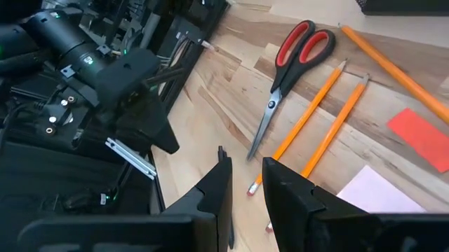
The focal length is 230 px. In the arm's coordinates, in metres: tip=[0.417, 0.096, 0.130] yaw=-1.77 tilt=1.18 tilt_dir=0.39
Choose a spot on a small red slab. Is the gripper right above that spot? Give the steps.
Small red slab: pixel (421, 136)
Spot straight below the gripper: (377, 199)
Error right in the picture ≈ 0.042 m
Error up in the picture ≈ 0.039 m
Picture right, in the arm's axes = (cos(yaw), sin(yaw)) = (cos(-1.77), sin(-1.77)) = (-0.198, -0.980)
Picture up, in the arm's axes = (-sin(yaw), cos(yaw)) = (0.980, -0.198)
Move = error right × picture right + error up × picture up = 0.042 × (-0.198, -0.980) + 0.039 × (0.980, -0.198) = (0.030, -0.049) m
Target = tip + move = (0.417, 0.096) + (0.030, -0.049) = (0.447, 0.047) m
Length of the move = √(0.030² + (-0.049)²) = 0.057 m
Lined up (within 0.02 m)? 0.057 ≥ 0.02, so no
